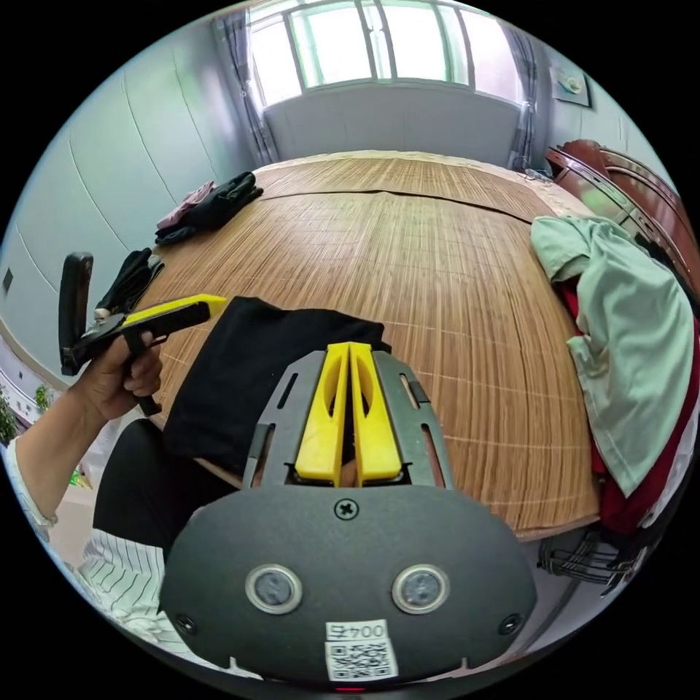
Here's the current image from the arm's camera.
The depth of the spot at pixel column 270, row 189 is 92.9 cm.
The depth of the spot at pixel column 183, row 371 is 38.9 cm.
The depth of the spot at pixel column 308, row 325 is 36.6 cm.
The depth of the spot at pixel column 234, row 383 is 33.4 cm.
The depth of the spot at pixel column 223, row 361 is 36.2 cm.
